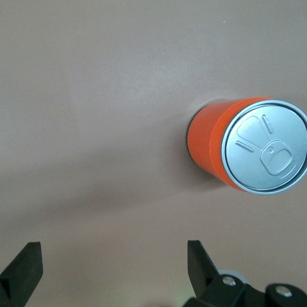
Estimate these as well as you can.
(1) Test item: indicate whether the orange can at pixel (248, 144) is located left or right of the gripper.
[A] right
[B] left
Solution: A
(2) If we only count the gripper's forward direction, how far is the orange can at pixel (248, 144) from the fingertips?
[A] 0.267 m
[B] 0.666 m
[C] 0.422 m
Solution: A
